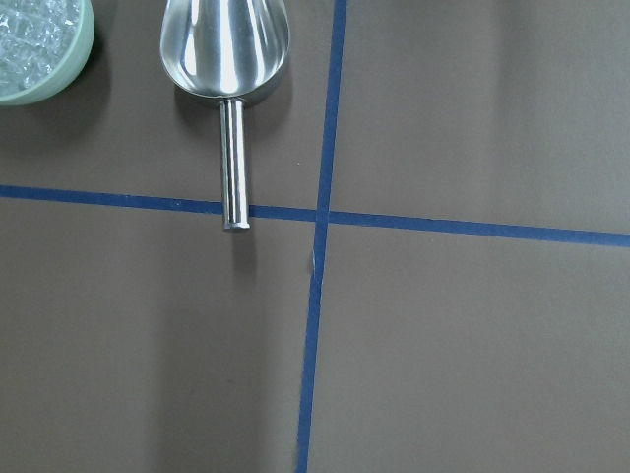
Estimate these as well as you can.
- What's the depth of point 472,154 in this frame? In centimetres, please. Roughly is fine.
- approx. 37 centimetres
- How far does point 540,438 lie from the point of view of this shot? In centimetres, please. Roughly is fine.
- approx. 36 centimetres
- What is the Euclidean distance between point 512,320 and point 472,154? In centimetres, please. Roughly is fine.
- approx. 14 centimetres
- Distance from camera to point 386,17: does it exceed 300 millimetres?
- yes
